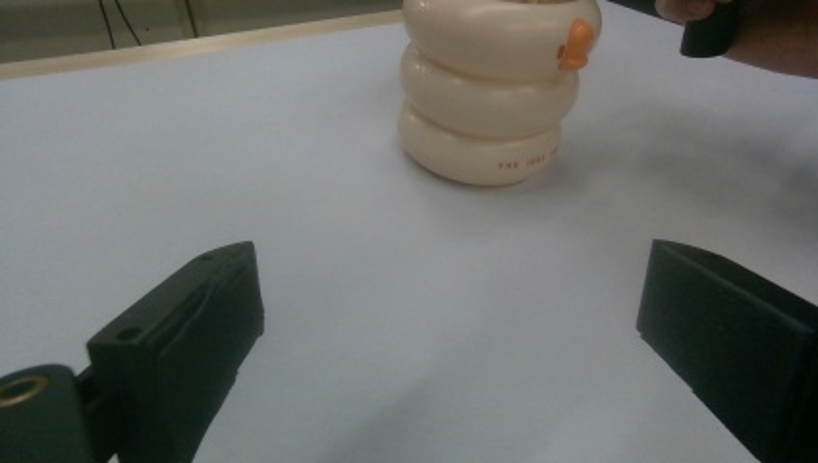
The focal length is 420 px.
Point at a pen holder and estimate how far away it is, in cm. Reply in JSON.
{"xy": [494, 54], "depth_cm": 19.3}
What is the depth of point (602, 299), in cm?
19.5
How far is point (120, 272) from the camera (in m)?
0.187
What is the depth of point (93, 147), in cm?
25.1
